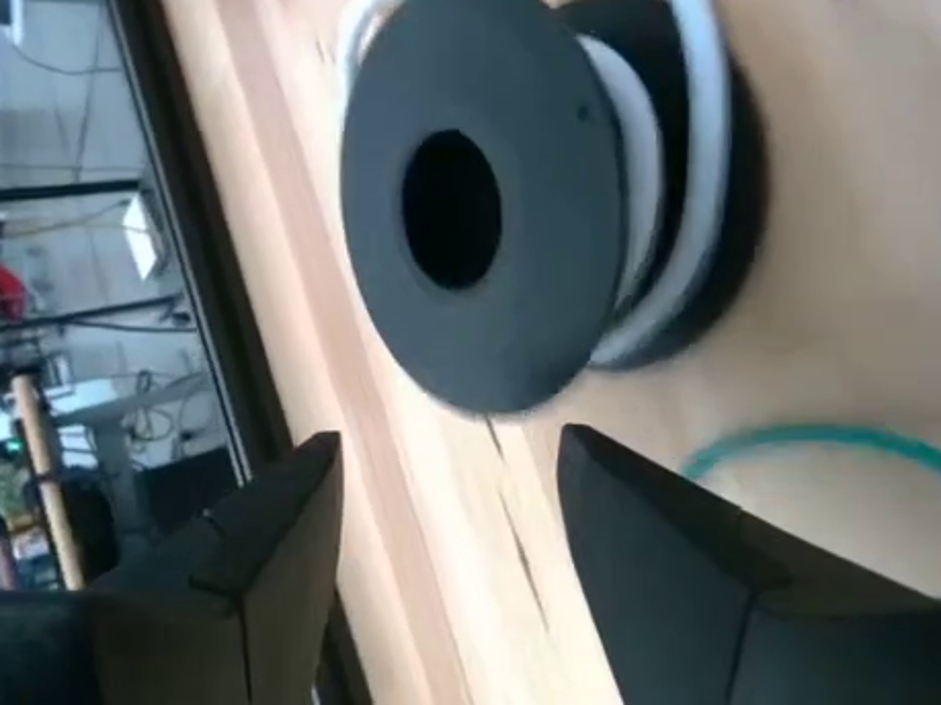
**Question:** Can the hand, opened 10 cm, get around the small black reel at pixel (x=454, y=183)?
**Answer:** Yep

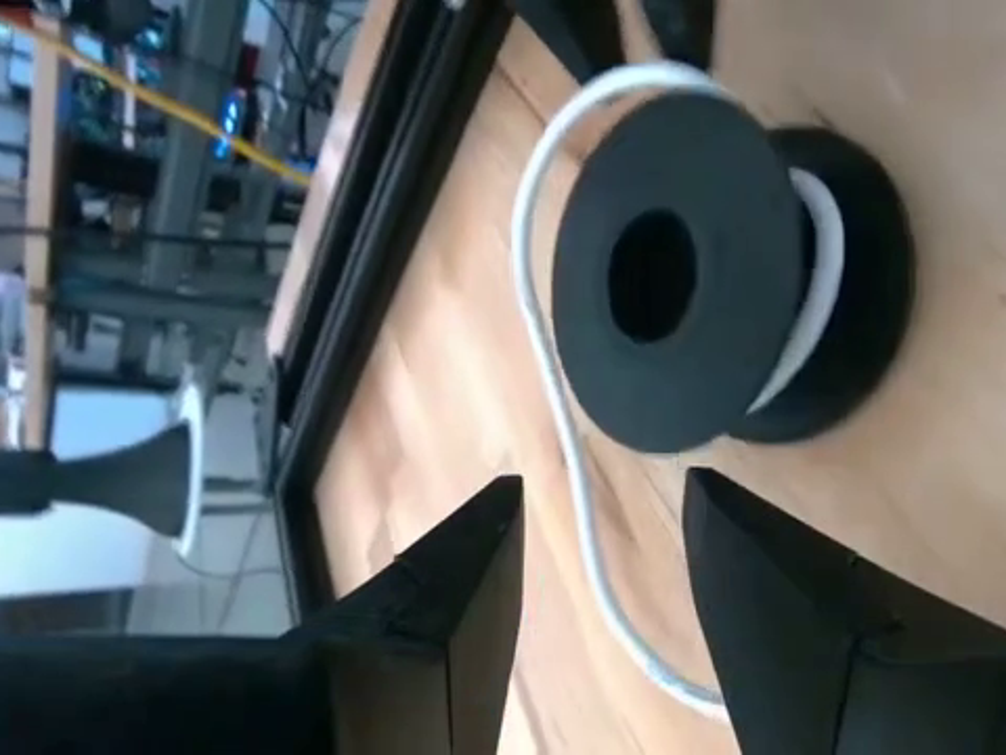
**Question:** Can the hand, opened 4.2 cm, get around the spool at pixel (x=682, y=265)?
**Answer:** Nope

